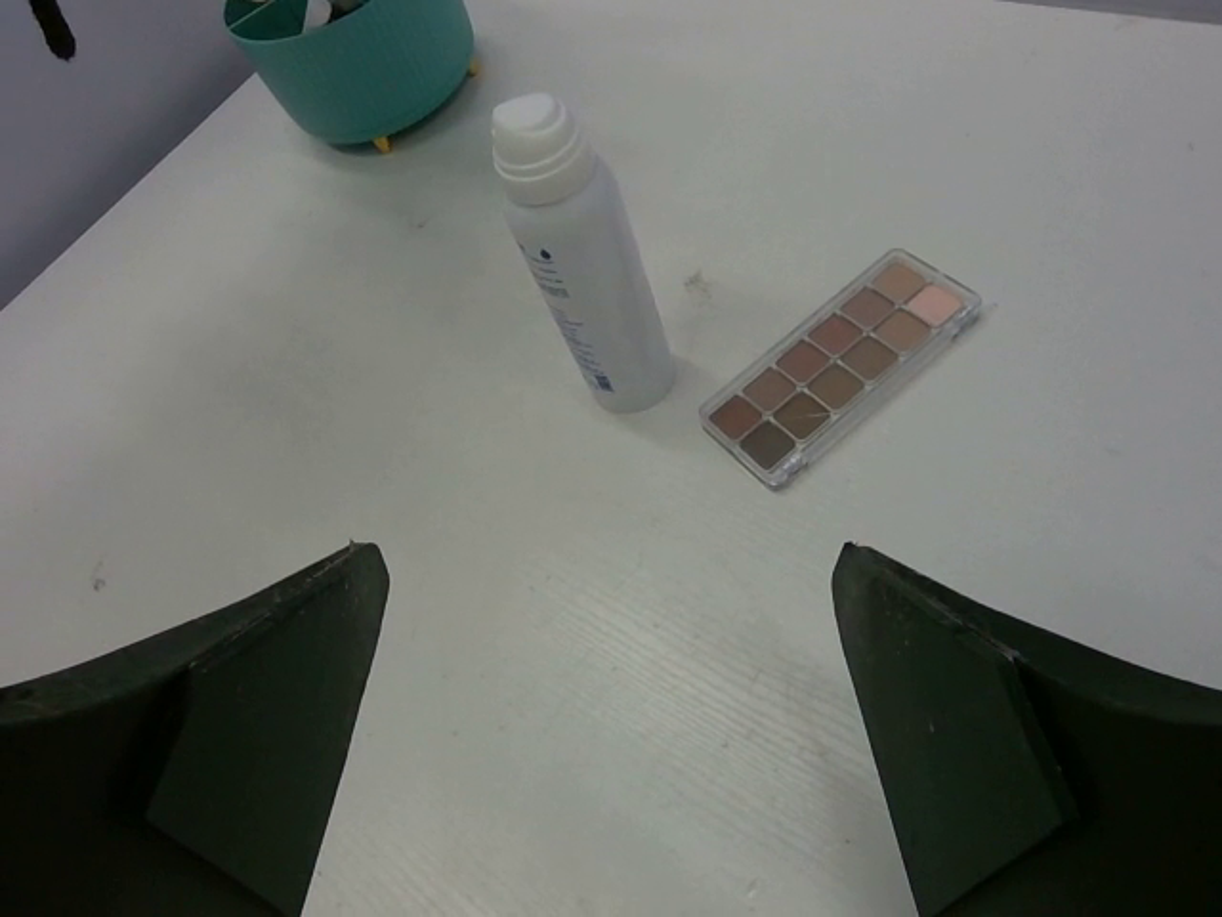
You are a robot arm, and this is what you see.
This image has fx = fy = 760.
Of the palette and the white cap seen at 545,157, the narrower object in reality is the white cap.
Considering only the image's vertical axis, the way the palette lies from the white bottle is down.
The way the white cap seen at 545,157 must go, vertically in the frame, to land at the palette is down.
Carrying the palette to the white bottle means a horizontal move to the left in the frame.
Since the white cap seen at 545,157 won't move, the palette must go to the left in the image to meet it.
